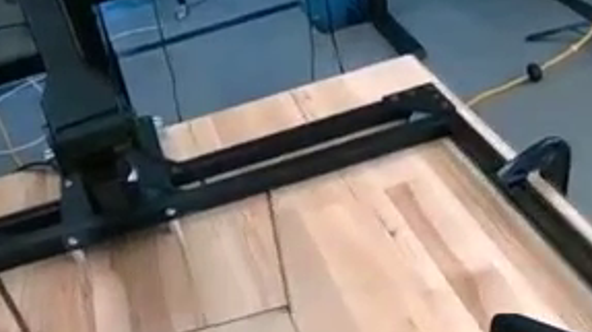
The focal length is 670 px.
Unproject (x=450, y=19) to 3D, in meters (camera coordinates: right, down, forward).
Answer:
(0.601, -0.579, 2.854)

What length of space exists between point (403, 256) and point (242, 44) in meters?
2.41

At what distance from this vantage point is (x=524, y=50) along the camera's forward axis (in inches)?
101.62

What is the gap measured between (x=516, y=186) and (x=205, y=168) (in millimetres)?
321

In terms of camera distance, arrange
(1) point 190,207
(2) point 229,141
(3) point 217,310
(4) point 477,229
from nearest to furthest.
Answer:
(3) point 217,310 → (4) point 477,229 → (1) point 190,207 → (2) point 229,141

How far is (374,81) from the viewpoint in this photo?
0.88 m

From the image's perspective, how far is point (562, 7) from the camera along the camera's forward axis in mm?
2807

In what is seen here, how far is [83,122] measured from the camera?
0.61 meters

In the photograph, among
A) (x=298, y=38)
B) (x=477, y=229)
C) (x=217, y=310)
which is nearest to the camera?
(x=217, y=310)

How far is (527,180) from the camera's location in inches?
26.38

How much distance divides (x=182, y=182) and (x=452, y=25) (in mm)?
2253

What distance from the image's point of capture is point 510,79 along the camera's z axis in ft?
8.03

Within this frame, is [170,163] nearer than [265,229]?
No

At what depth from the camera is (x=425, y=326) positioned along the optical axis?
562mm

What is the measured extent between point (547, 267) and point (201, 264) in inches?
12.17

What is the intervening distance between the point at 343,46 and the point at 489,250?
2253 mm

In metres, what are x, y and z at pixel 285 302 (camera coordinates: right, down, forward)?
(-0.010, 0.122, 0.599)

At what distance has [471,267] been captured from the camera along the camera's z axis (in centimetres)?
61.0

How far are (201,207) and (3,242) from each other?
219 millimetres

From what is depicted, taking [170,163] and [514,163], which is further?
[170,163]

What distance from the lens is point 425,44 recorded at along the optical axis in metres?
2.73

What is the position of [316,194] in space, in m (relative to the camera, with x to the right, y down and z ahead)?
(0.019, 0.031, 0.715)

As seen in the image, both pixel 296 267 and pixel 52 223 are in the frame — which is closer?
pixel 296 267
